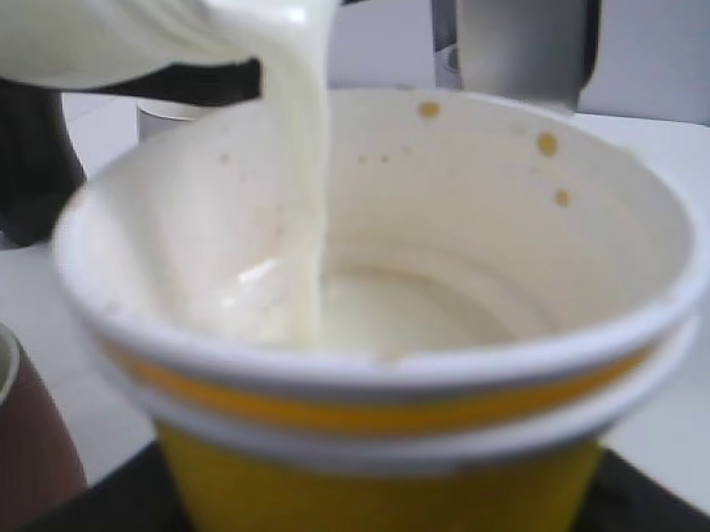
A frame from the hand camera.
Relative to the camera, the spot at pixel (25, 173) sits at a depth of 0.386 m.
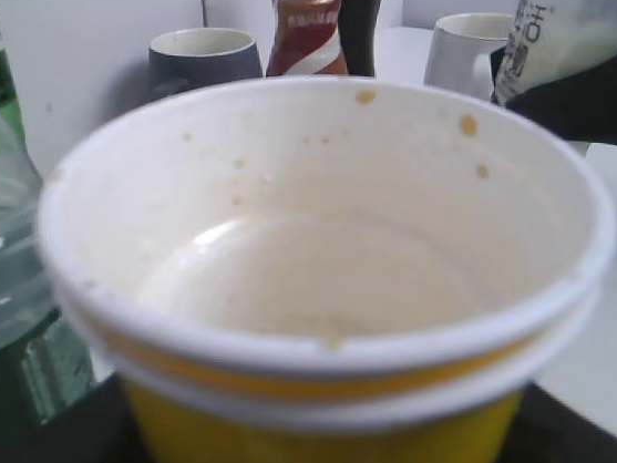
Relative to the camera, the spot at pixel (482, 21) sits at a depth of 0.449 m.
